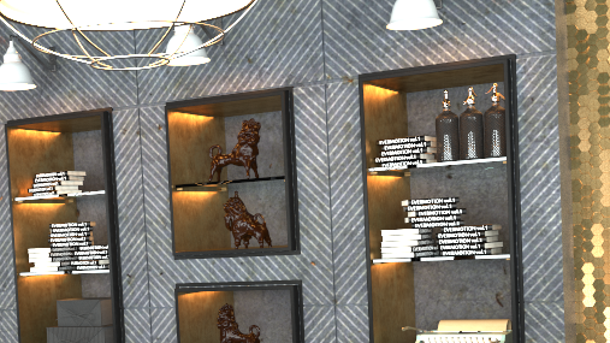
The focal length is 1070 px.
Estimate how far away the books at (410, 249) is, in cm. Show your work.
Endpoints: (380, 250), (437, 250)
True span ~ 27.7 cm
Span in the image = 437 - 380 = 57 px
Depth = focal length * true span / span in the image = 1070 * 27.7 / 57 = 520.0 cm
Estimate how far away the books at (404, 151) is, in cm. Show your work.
Endpoints: (381, 151), (435, 151)
True span ~ 26.9 cm
Span in the image = 435 - 381 = 54 px
Depth = focal length * true span / span in the image = 1070 * 26.9 / 54 = 533.0 cm
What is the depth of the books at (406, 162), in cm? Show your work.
Endpoints: (376, 164), (435, 160)
True span ~ 29.4 cm
Span in the image = sqrt((435 - 376)**2 + (164 - 160)**2) = 59 px
Depth = focal length * true span / span in the image = 1070 * 29.4 / 59 = 533.2 cm
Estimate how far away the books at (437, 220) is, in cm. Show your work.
Endpoints: (405, 221), (462, 219)
True span ~ 28.2 cm
Span in the image = sqrt((462 - 405)**2 + (221 - 219)**2) = 57 px
Depth = focal length * true span / span in the image = 1070 * 28.2 / 57 = 529.4 cm
